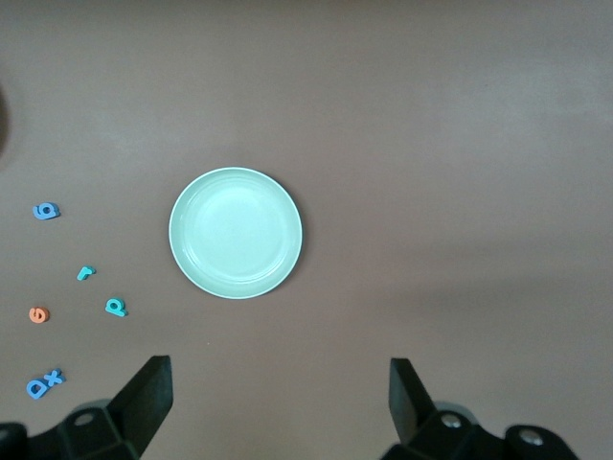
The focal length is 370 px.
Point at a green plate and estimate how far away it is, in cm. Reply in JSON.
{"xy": [236, 234], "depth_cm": 57.1}
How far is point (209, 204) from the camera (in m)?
0.564
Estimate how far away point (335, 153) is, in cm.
55.9
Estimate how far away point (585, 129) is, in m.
0.551
